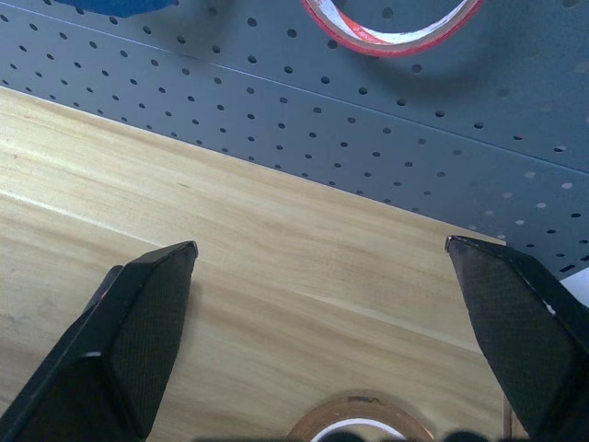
quick check: the spot at pixel [112, 185] or the spot at pixel [336, 87] closer to cam?
spot at pixel [336, 87]
Q: distance between the spot at pixel [22, 217] and the spot at pixel [270, 238]? Measure in mm. Number only.
179
How much more distant than the spot at pixel [471, 319] is the spot at pixel [22, 217]? Measure in mm. Number only.
167
